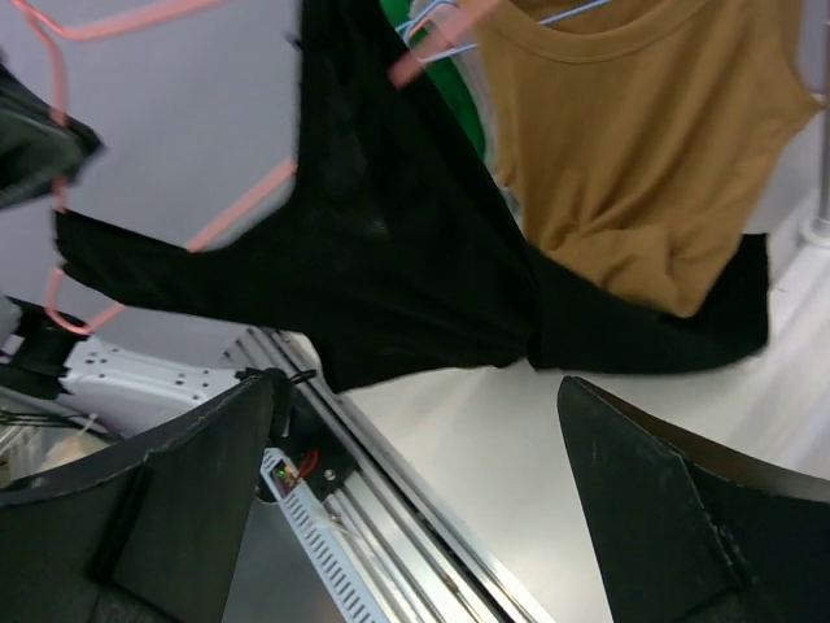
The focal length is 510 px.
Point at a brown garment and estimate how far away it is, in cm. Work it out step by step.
Position in the image: (650, 113)
Opposite edges: (499, 158), (776, 158)
Apparent size = 776 - 499 = 277 px
True size ≈ 27.0 cm
Depth = focal length × true size / apparent size = 510 × 27.0 / 277 = 49.7 cm
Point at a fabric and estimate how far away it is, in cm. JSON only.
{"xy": [393, 258], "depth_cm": 29.8}
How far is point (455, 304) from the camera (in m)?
0.322
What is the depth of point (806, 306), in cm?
50.6
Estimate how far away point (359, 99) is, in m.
0.233
